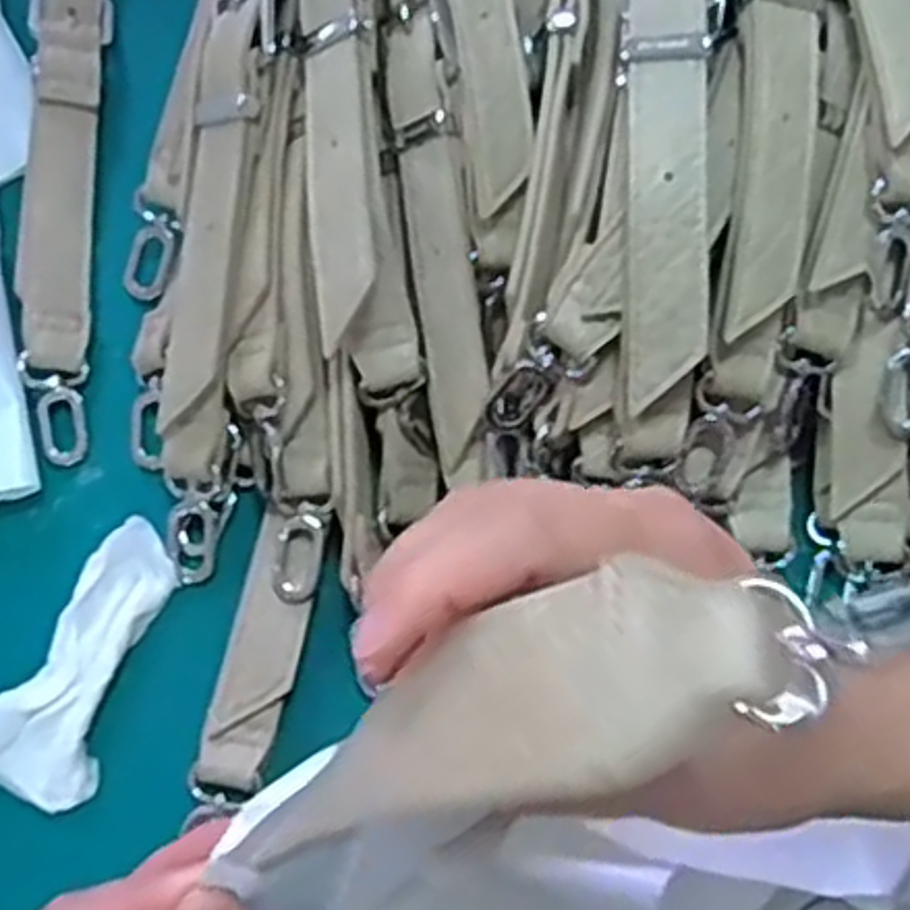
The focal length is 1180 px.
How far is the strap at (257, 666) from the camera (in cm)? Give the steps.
Opposite edges: (303, 513), (216, 814)
True size ≈ 10.7 cm
Apparent size = √((303 - 216)² + (814 - 513)²) = 313 px
Depth = focal length · true size / apparent size = 1180 · 10.7 / 313 = 40.3 cm
